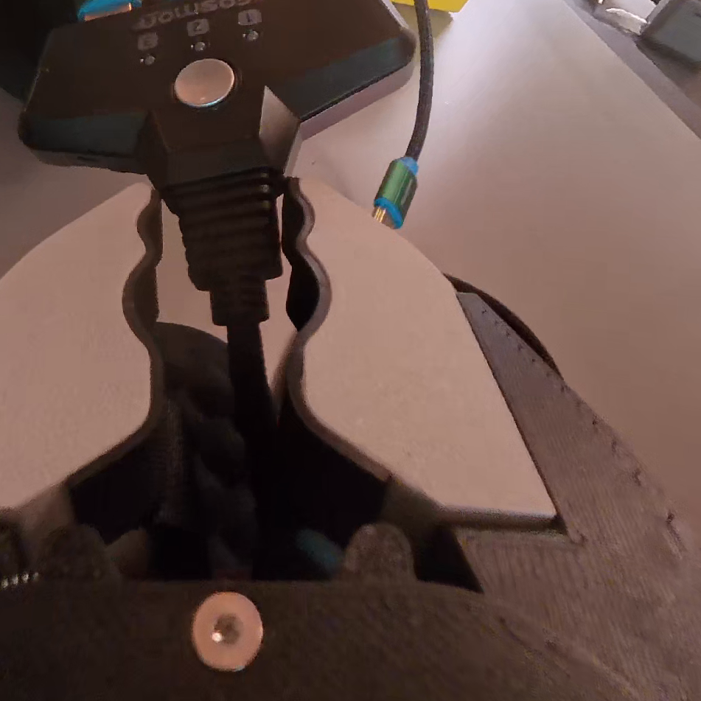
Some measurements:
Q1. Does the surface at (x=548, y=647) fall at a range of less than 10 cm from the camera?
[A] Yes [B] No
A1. A

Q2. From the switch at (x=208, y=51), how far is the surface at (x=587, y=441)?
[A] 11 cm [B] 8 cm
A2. A

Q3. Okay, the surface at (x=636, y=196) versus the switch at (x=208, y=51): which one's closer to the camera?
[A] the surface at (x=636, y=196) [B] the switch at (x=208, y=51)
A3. B

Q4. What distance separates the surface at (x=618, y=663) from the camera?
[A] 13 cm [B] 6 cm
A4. B

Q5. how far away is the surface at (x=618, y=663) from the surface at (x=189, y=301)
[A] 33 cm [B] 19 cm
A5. B

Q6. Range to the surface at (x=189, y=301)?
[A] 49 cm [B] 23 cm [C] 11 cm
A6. B

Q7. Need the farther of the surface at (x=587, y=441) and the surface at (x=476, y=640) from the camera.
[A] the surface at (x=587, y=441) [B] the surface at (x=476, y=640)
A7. A

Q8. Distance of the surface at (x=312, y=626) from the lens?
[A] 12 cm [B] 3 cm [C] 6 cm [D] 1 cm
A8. C

